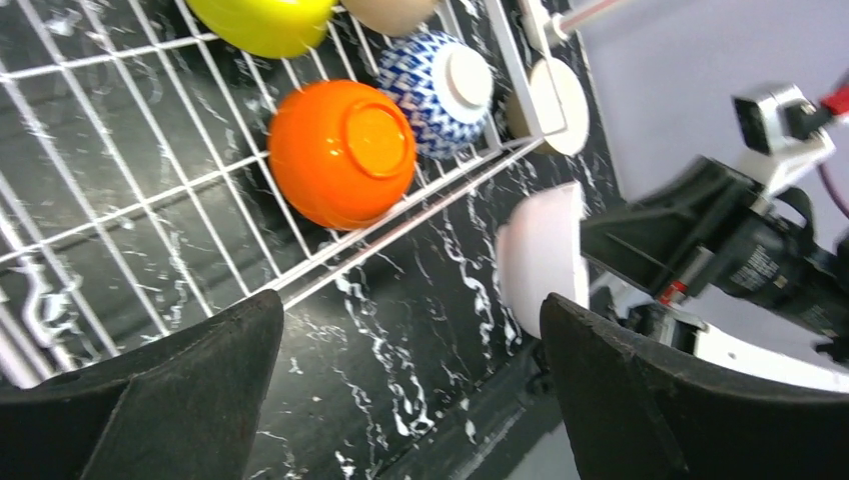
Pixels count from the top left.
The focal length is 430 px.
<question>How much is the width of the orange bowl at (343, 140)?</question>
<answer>~10.2 cm</answer>
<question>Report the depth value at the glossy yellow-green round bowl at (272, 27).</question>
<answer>~28.6 cm</answer>
